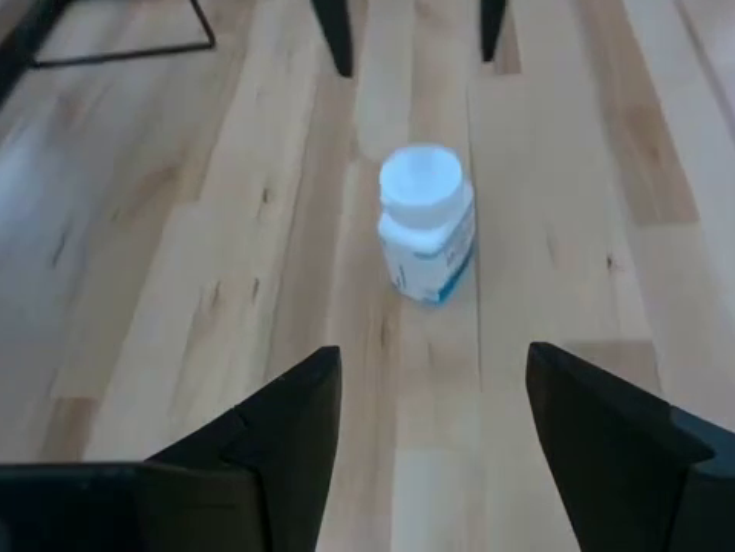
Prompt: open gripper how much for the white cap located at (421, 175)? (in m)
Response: 0.038 metres

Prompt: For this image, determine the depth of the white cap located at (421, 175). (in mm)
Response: 232 millimetres

